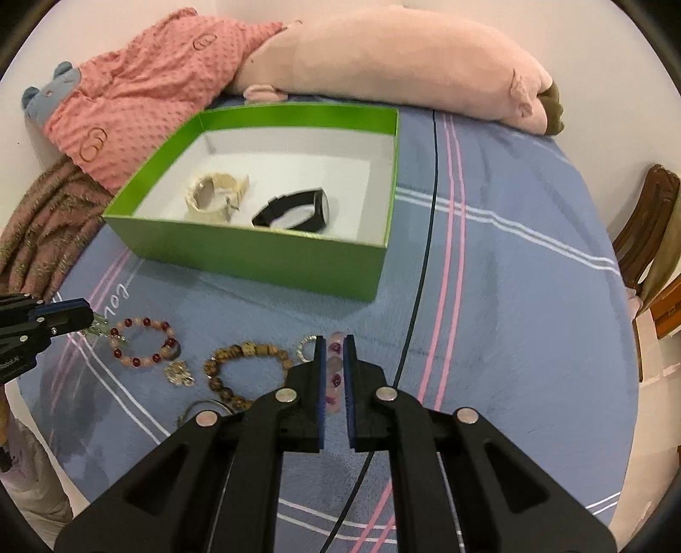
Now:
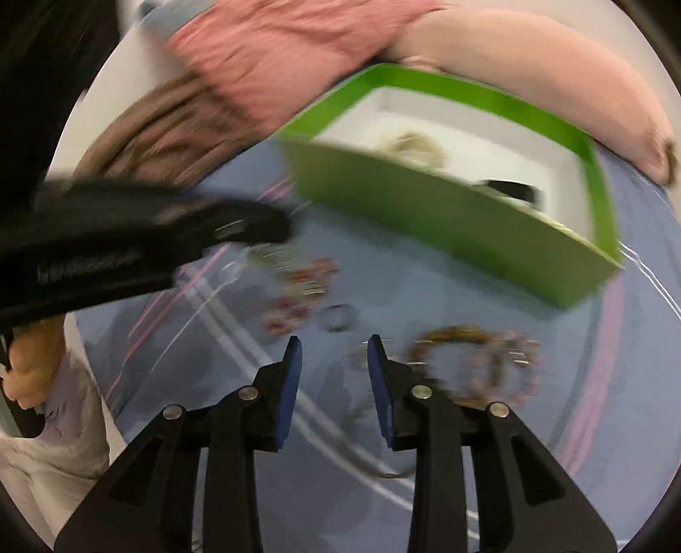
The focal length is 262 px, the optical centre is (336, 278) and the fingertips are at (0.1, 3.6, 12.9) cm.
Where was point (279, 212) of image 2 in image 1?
[86, 306]
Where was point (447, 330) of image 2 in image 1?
[234, 347]
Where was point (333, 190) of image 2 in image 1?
[155, 250]
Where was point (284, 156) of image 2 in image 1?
[115, 232]
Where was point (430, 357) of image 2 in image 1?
[219, 372]
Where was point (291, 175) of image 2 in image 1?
[127, 244]
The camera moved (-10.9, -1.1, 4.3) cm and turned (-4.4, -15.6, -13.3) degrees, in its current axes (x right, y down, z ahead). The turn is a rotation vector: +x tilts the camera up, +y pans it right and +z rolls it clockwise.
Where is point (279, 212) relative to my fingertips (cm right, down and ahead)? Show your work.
Match in image 1: (86, 306)
Lens distortion: too large to triangulate
Depth ≈ 11.1 cm
Right of the camera = (x - centre x) · depth / focal length = (279 - 336) · 11.1 / 262 = -2.4 cm
Down from the camera = (y - centre y) · depth / focal length = (212 - 278) · 11.1 / 262 = -2.8 cm
Offset = (right, down, depth) - fingertips = (-2.4, -2.8, 11.1) - (0.1, 3.6, 12.9) = (-2.5, -6.4, -1.8) cm
Would closing now pinch that exact spot? no
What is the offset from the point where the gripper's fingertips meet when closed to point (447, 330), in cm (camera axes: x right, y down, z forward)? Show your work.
Match in image 1: (234, 347)
Lens distortion: too large to triangulate
Depth ≈ 16.5 cm
Right of the camera ≈ 7.6 cm
Down from the camera ≈ 3.6 cm
Offset = (right, down, depth) - fingertips = (7.6, 3.6, 16.5) - (0.1, 3.6, 12.9) = (7.5, 0.0, 3.6) cm
Would closing now pinch that exact spot? no
